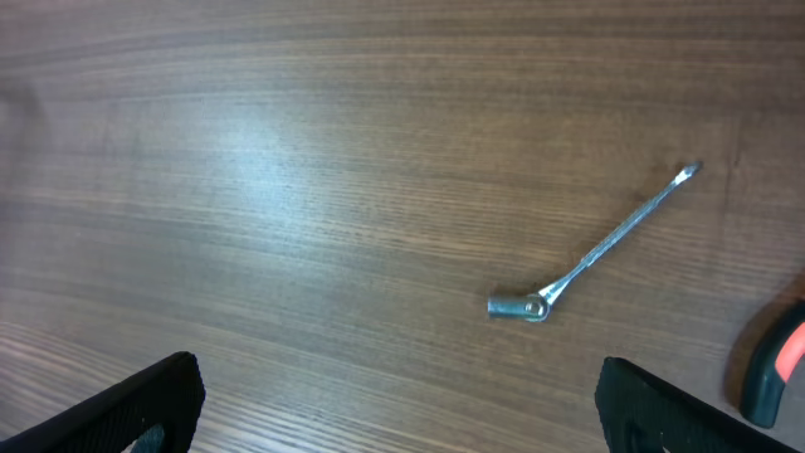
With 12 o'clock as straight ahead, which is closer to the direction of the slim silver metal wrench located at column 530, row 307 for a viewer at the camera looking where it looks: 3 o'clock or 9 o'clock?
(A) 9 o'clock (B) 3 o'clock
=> B
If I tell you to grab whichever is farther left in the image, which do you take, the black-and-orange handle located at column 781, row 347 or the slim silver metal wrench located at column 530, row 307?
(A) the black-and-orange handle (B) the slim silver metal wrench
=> B
